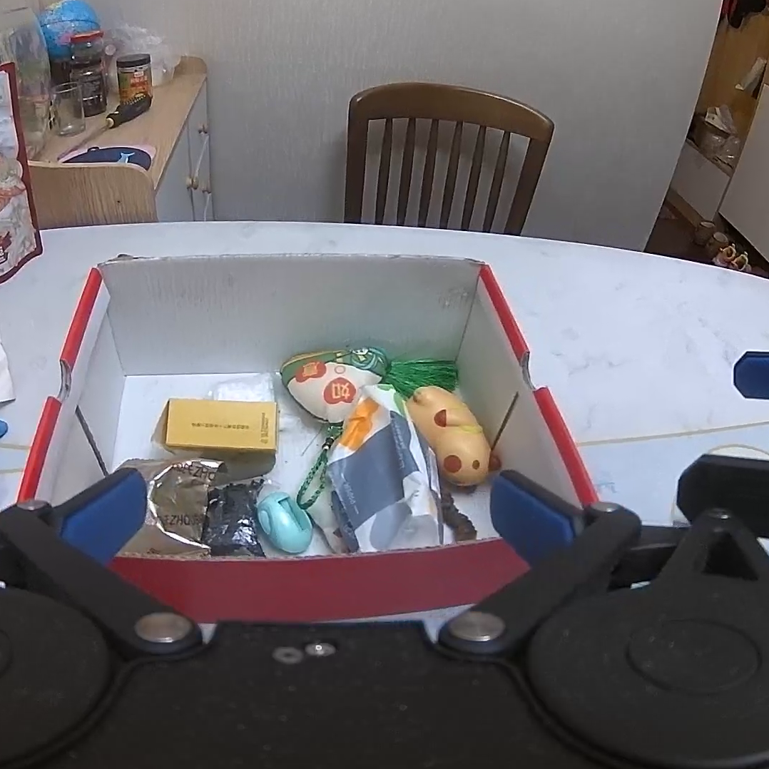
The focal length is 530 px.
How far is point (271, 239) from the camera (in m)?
0.571
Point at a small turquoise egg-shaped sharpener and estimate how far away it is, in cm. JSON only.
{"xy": [283, 522], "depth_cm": 30.1}
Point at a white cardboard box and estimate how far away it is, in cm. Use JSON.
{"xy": [160, 329], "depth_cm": 38.6}
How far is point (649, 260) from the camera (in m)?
0.613
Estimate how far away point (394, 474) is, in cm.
27.3
